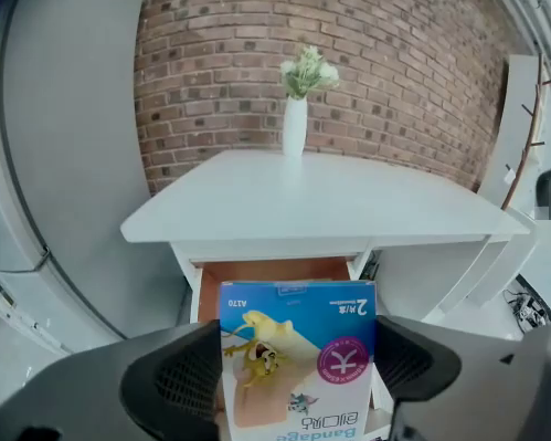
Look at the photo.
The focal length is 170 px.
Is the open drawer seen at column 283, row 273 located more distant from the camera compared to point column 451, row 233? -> Yes
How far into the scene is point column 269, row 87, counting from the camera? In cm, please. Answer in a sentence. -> From the lens, point column 269, row 87 is about 56.9 cm away.
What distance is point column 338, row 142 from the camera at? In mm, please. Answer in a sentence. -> In this image, the depth of point column 338, row 142 is roughly 684 mm.
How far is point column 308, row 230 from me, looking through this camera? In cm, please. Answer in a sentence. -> Point column 308, row 230 lies at roughly 16.2 cm from the camera.
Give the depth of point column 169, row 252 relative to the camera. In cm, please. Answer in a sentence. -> From the viewpoint of this photo, point column 169, row 252 is 85.2 cm away.
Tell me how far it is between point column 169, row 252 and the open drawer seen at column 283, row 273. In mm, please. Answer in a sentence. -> The distance of point column 169, row 252 from the open drawer seen at column 283, row 273 is about 793 mm.
